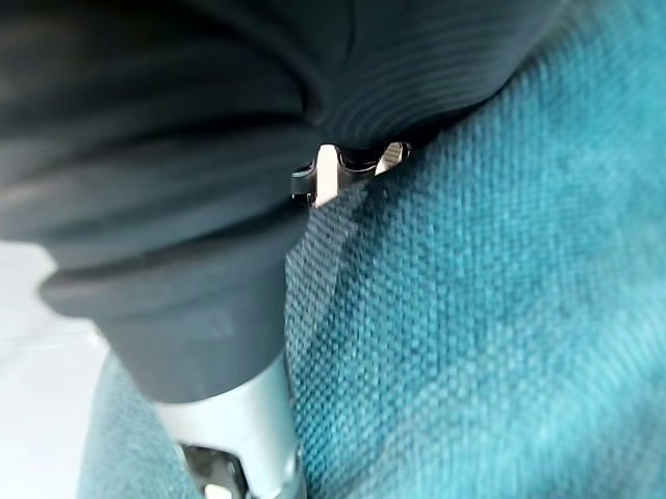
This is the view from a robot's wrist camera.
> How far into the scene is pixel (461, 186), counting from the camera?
10.3 centimetres
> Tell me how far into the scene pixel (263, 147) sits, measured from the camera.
5.5 centimetres
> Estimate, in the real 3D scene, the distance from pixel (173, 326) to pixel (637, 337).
12.0 centimetres
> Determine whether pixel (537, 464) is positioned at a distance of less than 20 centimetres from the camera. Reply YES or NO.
YES
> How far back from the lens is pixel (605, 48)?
9.2 centimetres
